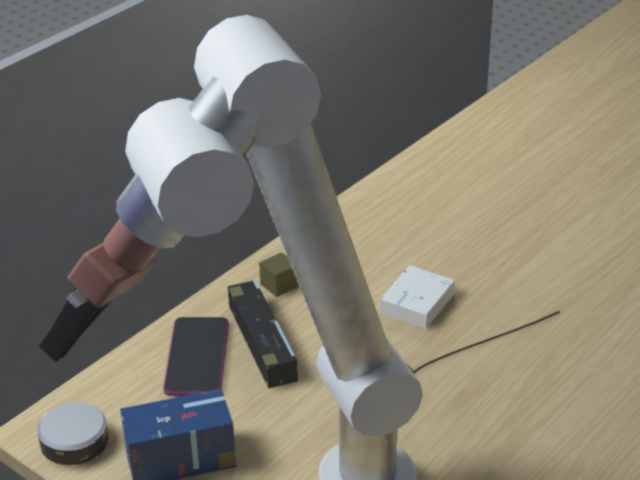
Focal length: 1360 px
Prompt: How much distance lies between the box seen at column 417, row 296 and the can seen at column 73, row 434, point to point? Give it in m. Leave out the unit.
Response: 0.52

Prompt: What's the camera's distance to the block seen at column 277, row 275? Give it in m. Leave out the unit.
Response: 1.91

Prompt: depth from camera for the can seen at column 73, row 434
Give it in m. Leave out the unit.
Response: 1.66

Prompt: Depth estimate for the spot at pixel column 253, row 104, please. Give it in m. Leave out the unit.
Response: 1.20

